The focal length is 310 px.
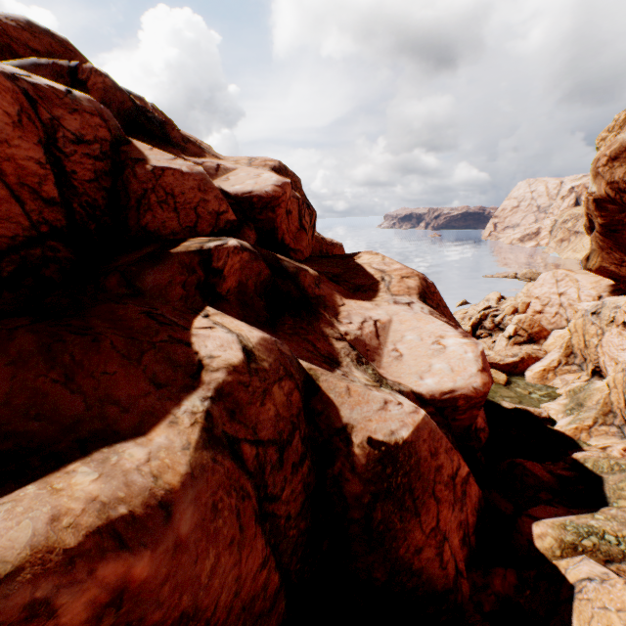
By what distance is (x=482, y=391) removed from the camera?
44.4 ft

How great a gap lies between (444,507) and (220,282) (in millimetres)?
11626

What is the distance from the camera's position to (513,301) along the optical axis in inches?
1742

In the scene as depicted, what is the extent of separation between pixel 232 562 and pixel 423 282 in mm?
18657

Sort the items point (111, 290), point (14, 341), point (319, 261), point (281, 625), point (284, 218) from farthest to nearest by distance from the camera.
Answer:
point (319, 261), point (284, 218), point (111, 290), point (281, 625), point (14, 341)

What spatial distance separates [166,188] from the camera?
49.3 feet

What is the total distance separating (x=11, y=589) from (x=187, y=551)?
2133 millimetres

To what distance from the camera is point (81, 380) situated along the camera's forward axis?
7.00m

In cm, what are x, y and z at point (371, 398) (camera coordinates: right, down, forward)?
(201, 296, 1084)

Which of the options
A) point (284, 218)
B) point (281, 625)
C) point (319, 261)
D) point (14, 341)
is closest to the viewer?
point (14, 341)

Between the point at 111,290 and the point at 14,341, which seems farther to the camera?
the point at 111,290

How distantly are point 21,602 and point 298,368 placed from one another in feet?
25.9

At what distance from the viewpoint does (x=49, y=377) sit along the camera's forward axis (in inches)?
270

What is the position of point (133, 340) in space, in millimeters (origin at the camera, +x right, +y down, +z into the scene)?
(-4807, 747, 8383)

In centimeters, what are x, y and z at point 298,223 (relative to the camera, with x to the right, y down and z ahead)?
(-110, -696, 2433)

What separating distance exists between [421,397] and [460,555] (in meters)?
5.47

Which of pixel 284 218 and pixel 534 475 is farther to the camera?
pixel 284 218

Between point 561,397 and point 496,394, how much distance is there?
5.02 metres

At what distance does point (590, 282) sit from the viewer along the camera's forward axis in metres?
35.0

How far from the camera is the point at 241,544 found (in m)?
6.35

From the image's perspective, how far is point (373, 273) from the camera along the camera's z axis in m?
21.4

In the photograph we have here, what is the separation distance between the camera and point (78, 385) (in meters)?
6.86

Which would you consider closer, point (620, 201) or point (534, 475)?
point (534, 475)
